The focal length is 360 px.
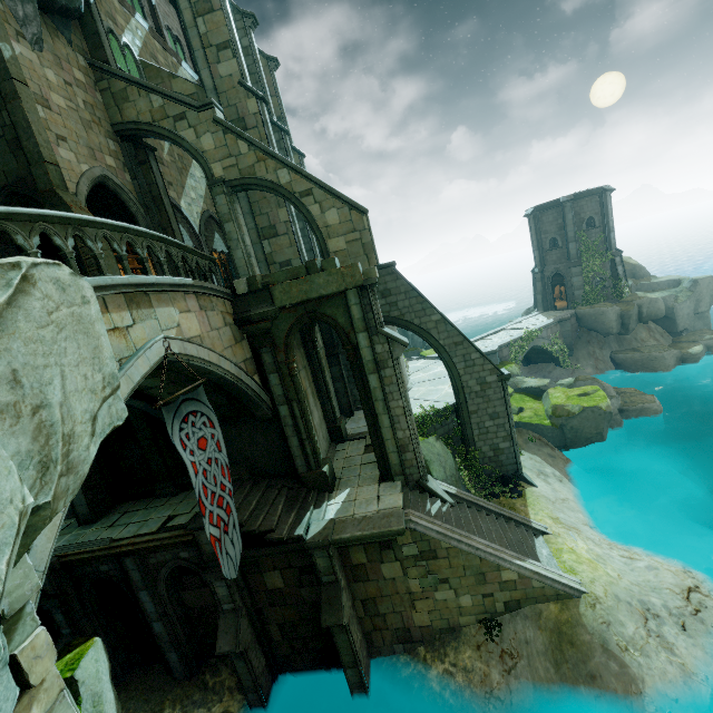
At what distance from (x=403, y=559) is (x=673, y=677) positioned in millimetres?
7545

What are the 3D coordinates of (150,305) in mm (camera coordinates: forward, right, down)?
(8109, -4676, -1153)

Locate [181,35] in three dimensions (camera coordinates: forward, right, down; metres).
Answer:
(24.78, -12.20, -22.34)

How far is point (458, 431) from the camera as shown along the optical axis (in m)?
17.4

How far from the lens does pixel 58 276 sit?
3.16 m

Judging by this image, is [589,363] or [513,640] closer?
[513,640]

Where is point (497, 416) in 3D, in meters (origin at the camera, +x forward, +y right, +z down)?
(16.20, 6.41, 2.71)

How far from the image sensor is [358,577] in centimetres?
1145

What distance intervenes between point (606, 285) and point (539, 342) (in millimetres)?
9361

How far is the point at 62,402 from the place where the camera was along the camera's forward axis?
9.59 feet

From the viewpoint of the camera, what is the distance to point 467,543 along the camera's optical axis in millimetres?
10938

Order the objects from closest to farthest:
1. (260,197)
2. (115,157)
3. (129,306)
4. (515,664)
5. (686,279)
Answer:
(129,306)
(515,664)
(115,157)
(260,197)
(686,279)

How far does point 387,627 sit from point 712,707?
8.51 metres

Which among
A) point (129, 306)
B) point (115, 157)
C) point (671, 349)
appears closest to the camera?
point (129, 306)

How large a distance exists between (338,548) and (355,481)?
2.71m

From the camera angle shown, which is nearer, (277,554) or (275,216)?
(277,554)

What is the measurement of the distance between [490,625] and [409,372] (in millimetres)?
14809

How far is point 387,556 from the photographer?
36.7ft

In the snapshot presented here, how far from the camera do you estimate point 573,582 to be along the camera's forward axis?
11.2 metres

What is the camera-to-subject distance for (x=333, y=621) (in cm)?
1023

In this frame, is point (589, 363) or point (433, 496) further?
point (589, 363)

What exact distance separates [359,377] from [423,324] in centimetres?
477

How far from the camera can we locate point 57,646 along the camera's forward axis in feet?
38.7
